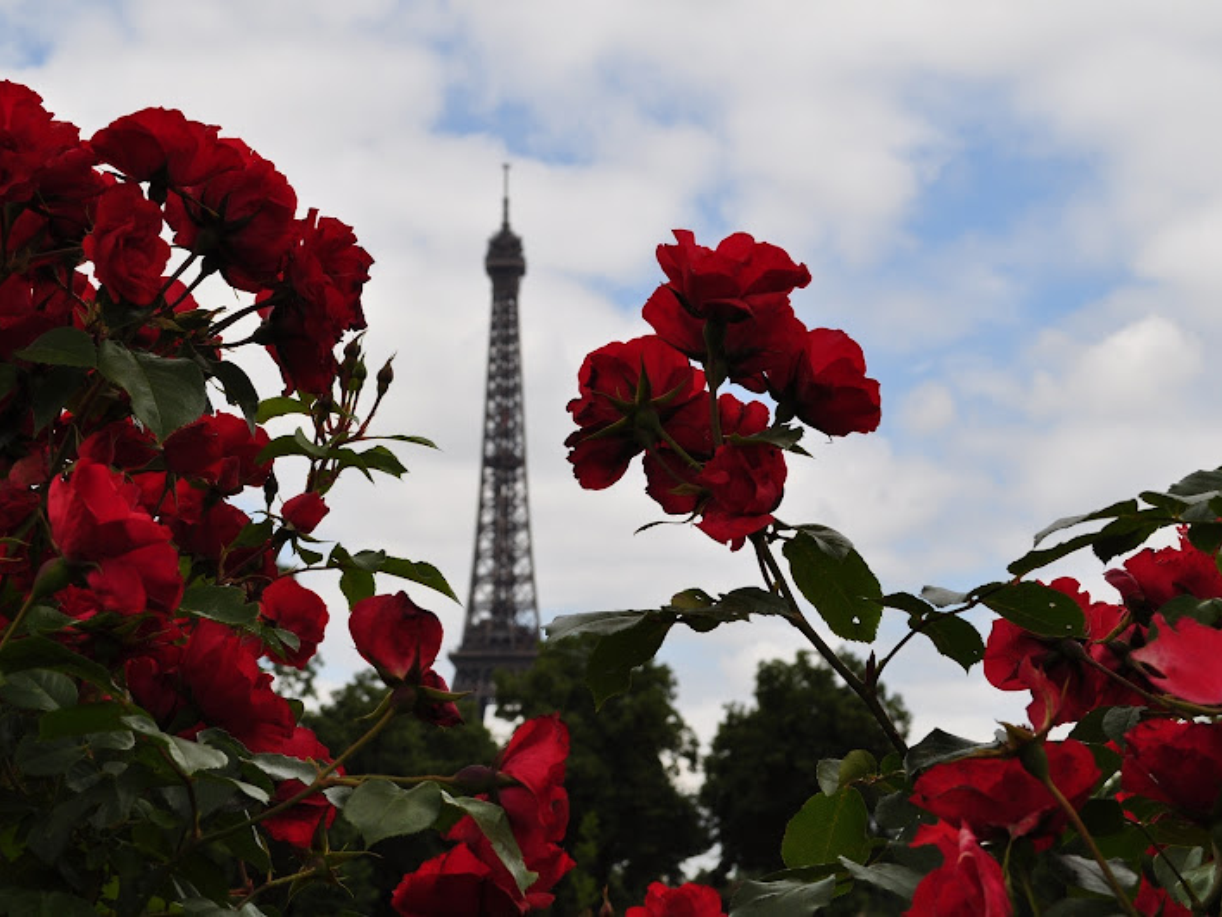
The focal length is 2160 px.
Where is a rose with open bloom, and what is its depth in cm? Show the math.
Location: (1007, 791)
Opposite edges: (912, 802), (1096, 781)
Span in pixels = sqrt((1096 - 912)**2 + (802 - 781)**2) = 185 px
True span ~ 8.2 cm
Depth = focal length * true span / span in pixels = 2160 * 8.2 / 185 = 95.7 cm
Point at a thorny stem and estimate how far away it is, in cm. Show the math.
Location: (824, 646)
Opposite edges: (749, 536), (905, 752)
Span in pixels = sqrt((905 - 749)**2 + (752 - 536)**2) = 266 px
True span ~ 14.2 cm
Depth = focal length * true span / span in pixels = 2160 * 14.2 / 266 = 115.3 cm
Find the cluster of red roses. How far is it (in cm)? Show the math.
Location: (689, 379)
Opposite edges: (596, 489), (806, 271)
Span in pixels = sqrt((806 - 596)**2 + (489 - 271)**2) = 303 px
True span ~ 16.4 cm
Depth = focal length * true span / span in pixels = 2160 * 16.4 / 303 = 116.9 cm
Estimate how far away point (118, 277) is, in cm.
120.3
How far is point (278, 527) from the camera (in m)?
1.427
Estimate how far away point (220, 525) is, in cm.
139.7
